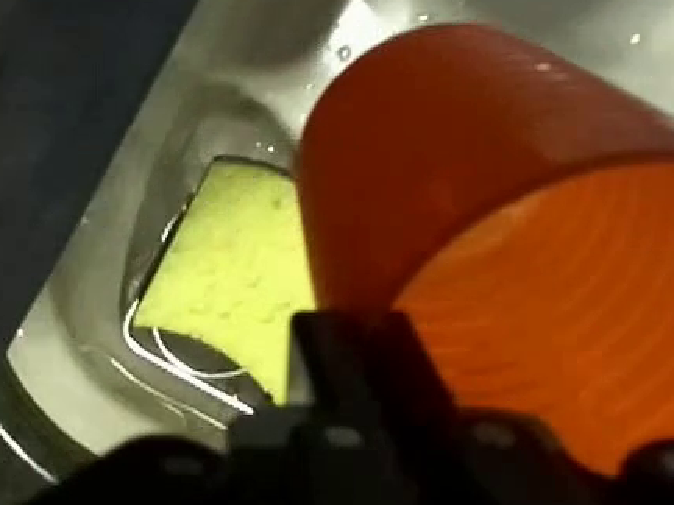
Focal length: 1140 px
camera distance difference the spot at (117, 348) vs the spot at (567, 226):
9 inches.
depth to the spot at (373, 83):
8 inches.
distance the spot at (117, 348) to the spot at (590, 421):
10 inches.
